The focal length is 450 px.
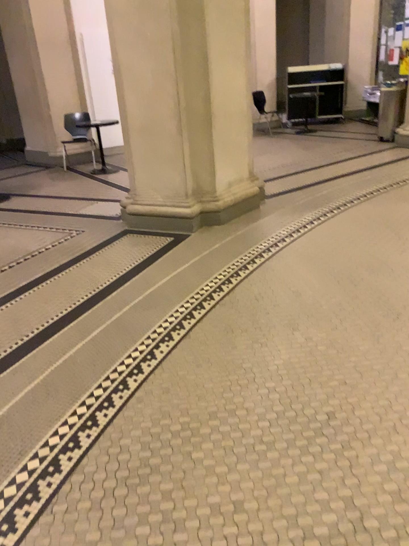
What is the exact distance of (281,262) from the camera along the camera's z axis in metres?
3.23

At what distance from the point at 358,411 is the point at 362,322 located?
713 millimetres

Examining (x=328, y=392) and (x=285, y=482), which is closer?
(x=285, y=482)

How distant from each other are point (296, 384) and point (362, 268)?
4.34 feet

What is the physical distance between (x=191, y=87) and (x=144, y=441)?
9.88 feet

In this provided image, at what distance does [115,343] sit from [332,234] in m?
2.07

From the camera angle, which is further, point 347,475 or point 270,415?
point 270,415

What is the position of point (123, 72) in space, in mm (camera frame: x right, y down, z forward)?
(-679, -1649, 3832)

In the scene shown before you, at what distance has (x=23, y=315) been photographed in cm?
278

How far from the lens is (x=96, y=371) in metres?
2.20

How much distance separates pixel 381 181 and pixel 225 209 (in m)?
1.92

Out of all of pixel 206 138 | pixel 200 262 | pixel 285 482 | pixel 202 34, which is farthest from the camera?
pixel 206 138

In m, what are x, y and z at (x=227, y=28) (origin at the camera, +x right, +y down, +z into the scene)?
(0.21, -2.03, 3.84)

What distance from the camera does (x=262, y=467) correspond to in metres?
1.61

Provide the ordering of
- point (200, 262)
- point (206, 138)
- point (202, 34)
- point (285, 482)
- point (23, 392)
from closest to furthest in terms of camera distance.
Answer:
point (285, 482) → point (23, 392) → point (200, 262) → point (202, 34) → point (206, 138)

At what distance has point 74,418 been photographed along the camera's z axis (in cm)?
190

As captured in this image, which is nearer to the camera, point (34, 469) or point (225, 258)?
point (34, 469)

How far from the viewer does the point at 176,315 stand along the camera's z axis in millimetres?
2643

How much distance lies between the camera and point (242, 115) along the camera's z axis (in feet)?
14.7

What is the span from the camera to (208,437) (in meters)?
1.75

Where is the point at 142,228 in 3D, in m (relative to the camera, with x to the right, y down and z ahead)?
(-0.55, -0.35, 4.11)

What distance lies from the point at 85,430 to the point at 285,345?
104cm

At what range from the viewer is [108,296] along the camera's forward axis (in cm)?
293
